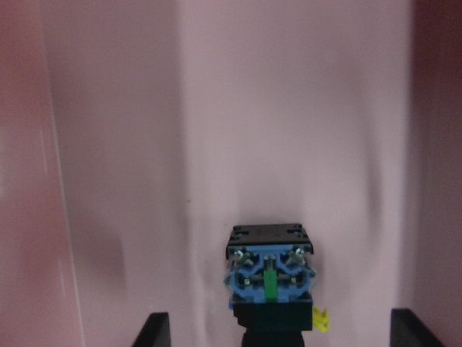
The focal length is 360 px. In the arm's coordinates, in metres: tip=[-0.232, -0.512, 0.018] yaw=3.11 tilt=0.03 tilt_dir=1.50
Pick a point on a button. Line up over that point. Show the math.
Button: at (269, 288)
Spot straight below the gripper: (277, 318)
Error right in the picture ≈ -0.004 m
Error up in the picture ≈ 0.020 m
Picture right, in the arm's axes = (cos(yaw), sin(yaw)) = (cos(3.11), sin(3.11)) = (-1.000, 0.032)
Picture up, in the arm's axes = (-sin(yaw), cos(yaw)) = (-0.032, -1.000)
Move = error right × picture right + error up × picture up = -0.004 × (-1.000, 0.032) + 0.020 × (-0.032, -1.000) = (0.003, -0.020) m
New position = tip + move = (-0.232, -0.512) + (0.003, -0.020) = (-0.229, -0.532) m
Length of the move = √(0.003² + (-0.020)²) = 0.02022 m
Already lined up (within 0.02 m)? 0.02022 ≥ 0.02, so no
